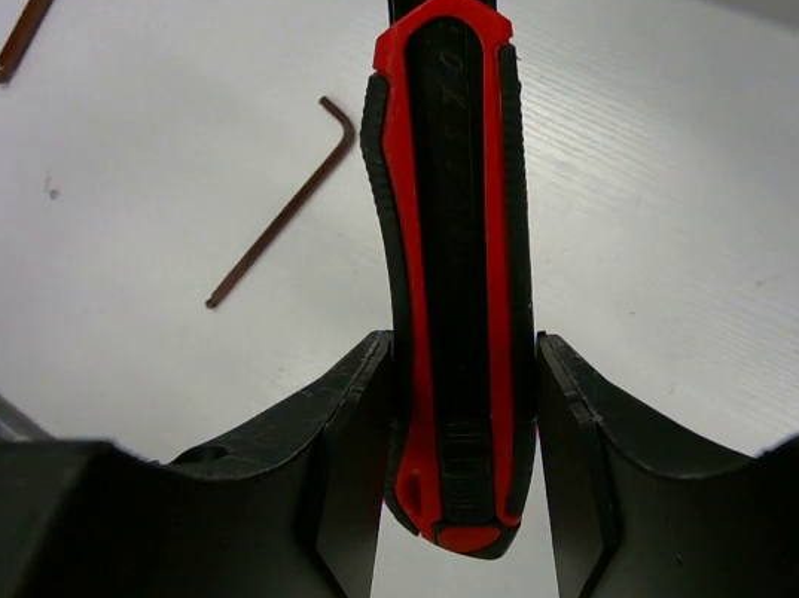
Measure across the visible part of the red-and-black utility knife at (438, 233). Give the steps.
Real size ~ 3.0 cm
Edges: (383, 237), (527, 229)
Size in pixels = sqrt((527 - 383)**2 + (237 - 229)**2) = 144 px
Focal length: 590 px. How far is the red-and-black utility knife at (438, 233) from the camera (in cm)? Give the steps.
Distance from the camera = focal length * real size / size in pixels = 590 * 3.0 / 144 = 12.3 cm
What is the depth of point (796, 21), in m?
0.294
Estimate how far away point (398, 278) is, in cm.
12.3
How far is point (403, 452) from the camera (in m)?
0.076
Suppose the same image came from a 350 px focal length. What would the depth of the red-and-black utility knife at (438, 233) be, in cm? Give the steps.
Distance from the camera = focal length * real size / size in pixels = 350 * 3.0 / 144 = 7.3 cm
